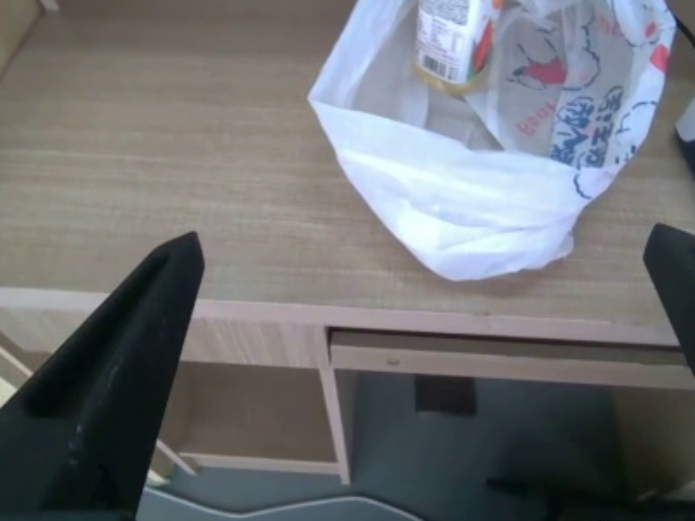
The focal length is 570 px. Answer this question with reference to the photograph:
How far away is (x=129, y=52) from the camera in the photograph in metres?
0.554

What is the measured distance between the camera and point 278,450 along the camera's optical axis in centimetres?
91.6

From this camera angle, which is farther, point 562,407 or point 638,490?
point 562,407

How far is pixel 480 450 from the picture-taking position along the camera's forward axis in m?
1.011

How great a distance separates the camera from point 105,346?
9.7 cm

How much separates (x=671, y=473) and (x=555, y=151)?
643 mm

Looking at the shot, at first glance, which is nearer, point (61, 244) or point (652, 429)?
point (61, 244)

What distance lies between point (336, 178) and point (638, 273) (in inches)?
9.46

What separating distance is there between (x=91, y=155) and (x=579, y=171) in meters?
0.379

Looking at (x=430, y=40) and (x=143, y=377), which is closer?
(x=143, y=377)

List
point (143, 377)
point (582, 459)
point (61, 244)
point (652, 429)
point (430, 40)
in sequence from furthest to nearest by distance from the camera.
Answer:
1. point (582, 459)
2. point (652, 429)
3. point (430, 40)
4. point (61, 244)
5. point (143, 377)

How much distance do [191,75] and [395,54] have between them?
193 millimetres

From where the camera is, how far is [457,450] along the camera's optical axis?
1.011 m

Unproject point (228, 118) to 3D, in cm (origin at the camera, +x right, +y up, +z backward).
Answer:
(-10.2, 12.3, -50.1)

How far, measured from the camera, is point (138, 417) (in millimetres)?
96

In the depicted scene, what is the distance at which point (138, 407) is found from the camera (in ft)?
0.316

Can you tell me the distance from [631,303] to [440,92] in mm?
238

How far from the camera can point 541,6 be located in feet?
1.803

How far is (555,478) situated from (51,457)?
1056 mm

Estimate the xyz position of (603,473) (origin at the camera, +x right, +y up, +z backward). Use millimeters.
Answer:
(458, -380, -983)

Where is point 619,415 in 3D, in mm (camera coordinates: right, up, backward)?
(506, -290, -1028)

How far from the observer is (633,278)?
0.405 meters

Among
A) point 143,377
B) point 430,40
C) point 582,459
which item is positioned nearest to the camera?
point 143,377
